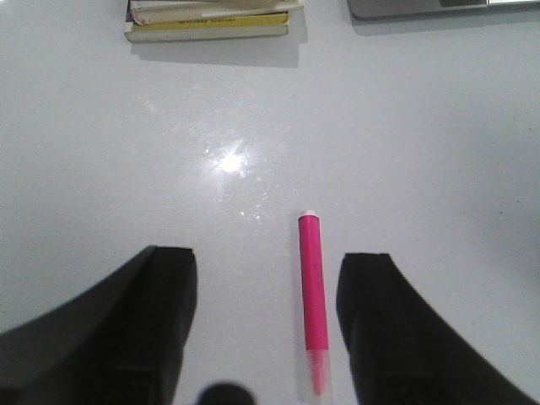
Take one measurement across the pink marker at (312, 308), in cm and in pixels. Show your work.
Real size ≈ 1.4 cm
Edges: (304, 309), (325, 307)
Apparent size = √((325 − 304)² + (309 − 307)²) = 21 px
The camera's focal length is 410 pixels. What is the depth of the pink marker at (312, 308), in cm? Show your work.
Distance = focal length × real size ÷ apparent size = 410 × 1.4 ÷ 21 = 27.3 cm
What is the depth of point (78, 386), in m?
0.068
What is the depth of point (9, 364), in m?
0.062
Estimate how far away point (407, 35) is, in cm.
39.4
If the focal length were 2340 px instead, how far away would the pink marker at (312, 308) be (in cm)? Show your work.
Distance = focal length × real size ÷ apparent size = 2340 × 1.4 ÷ 21 = 156.0 cm
